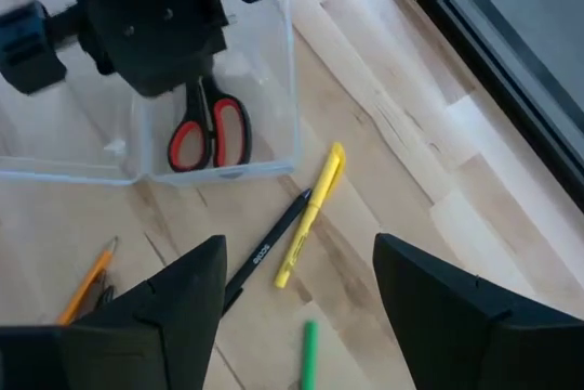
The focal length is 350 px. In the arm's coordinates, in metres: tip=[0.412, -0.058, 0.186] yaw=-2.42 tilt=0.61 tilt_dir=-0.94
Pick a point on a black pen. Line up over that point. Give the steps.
Black pen: pixel (263, 252)
Going straight down, the gripper lands at: (271, 272)
Offset right in the picture ≈ -0.008 m
Offset up in the picture ≈ 0.016 m
Picture right, in the arm's axes = (cos(yaw), sin(yaw)) = (cos(-2.42), sin(-2.42)) = (-0.751, -0.661)
Picture up, in the arm's axes = (-sin(yaw), cos(yaw)) = (0.661, -0.751)
Move = offset right × picture right + offset up × picture up = -0.008 × (-0.751, -0.661) + 0.016 × (0.661, -0.751) = (0.017, -0.007) m
Goal = tip + move = (0.412, -0.058) + (0.017, -0.007) = (0.429, -0.065) m
Length of the move = √(0.017² + (-0.007)²) = 0.018 m
Lined up to begin with (within 0.02 m)? 0.018 < 0.02, so yes
